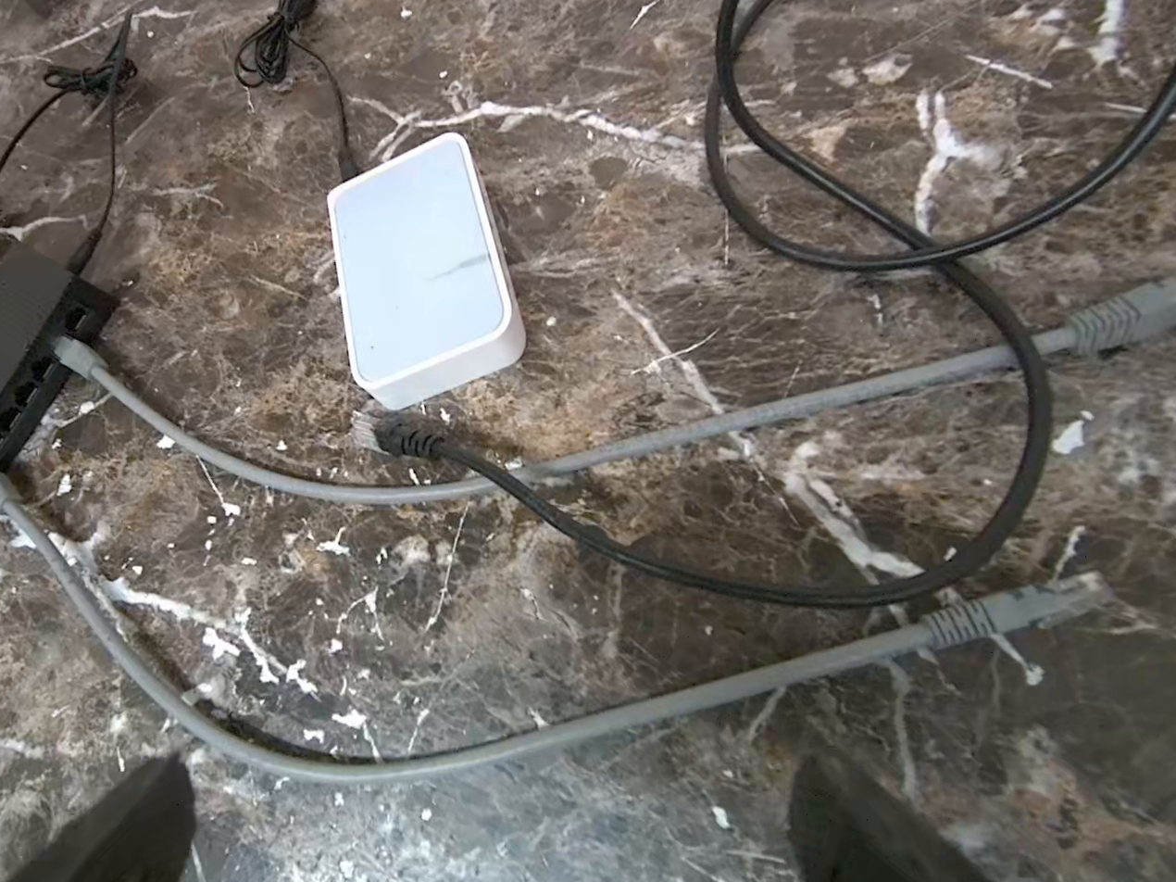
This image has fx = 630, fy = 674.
**To place the black power lead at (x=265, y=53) at the horizontal centre of the image, should we move it left or right?**
Right

**Would a robot that picked up the black power lead and carried it to the white box at (x=431, y=319) need to move it farther from the camera or closer to the camera?**
Closer

**Take the white box at (x=431, y=319) as the reference point: in the frame, is the black power lead up or down from it?**
Up

**Would the robot find the white box at (x=431, y=319) too wide for its fingers, which open to 2 in? True or false?**
True

